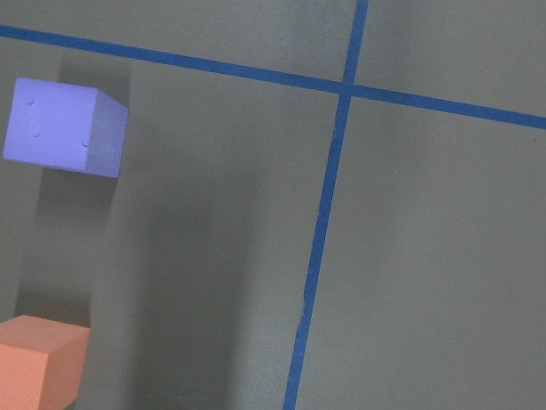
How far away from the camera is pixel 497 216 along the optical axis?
1.131 ft

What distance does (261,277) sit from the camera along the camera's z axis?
1.149 ft

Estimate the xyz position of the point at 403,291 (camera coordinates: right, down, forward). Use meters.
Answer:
(0.110, 0.073, 0.346)

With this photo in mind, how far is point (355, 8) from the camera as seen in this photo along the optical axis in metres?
0.351

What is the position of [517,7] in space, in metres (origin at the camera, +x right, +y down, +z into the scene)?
(0.210, -0.169, 0.347)

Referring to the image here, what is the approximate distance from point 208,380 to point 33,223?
20.2cm

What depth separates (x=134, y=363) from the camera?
0.352 meters

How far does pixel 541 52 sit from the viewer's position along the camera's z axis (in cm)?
34.5

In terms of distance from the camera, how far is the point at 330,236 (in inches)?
13.74

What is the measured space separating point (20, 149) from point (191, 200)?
0.131 meters

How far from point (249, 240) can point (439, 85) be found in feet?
0.686

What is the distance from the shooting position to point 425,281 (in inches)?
13.62

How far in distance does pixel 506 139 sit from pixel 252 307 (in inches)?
10.16

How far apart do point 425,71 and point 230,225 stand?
212mm

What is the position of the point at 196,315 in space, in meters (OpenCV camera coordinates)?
(-0.065, 0.094, 0.351)

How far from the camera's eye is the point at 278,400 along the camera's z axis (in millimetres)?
348

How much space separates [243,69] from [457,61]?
0.600 ft

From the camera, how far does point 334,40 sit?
0.351 metres
